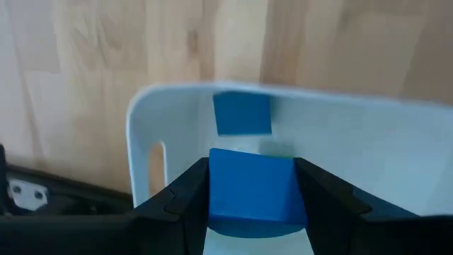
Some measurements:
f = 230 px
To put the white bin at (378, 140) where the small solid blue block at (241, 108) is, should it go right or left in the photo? left
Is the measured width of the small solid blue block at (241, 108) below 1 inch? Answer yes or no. no
